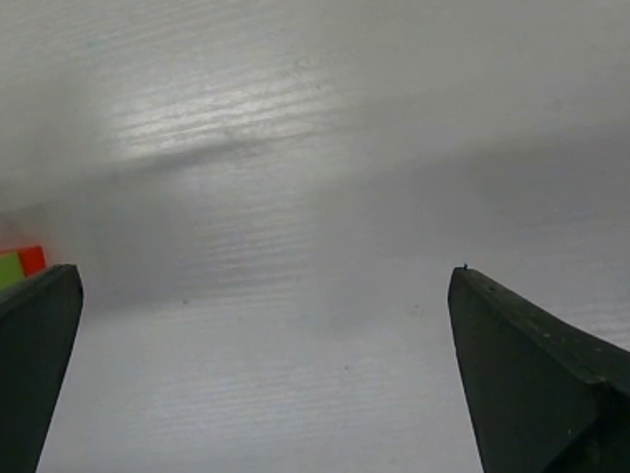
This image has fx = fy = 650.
Q1. Which of these two is further from the camera: point (53,191), point (17,392)?
A1. point (53,191)

Q2. What's the depth to point (514,395)? Measure in millimeters.
A2. ~110 millimetres

Q3. Tell me the distance from the viewpoint to point (146,63). Measure in millimeters.
A3. ~270 millimetres

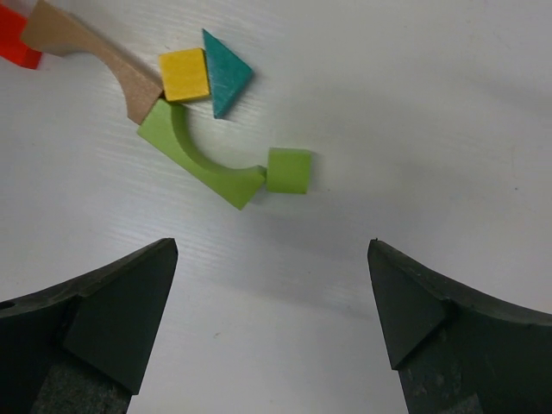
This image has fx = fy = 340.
Q4. Which of these two is further from the camera: point (445,269), point (245,177)?
A4. point (445,269)

Q5. What's the depth to point (512,169)? Measure in millimeters.
A5. ~223 millimetres

Q6. Tell me the distance from the viewpoint to point (244,230). Measure in millimeters.
A6. ~231 millimetres

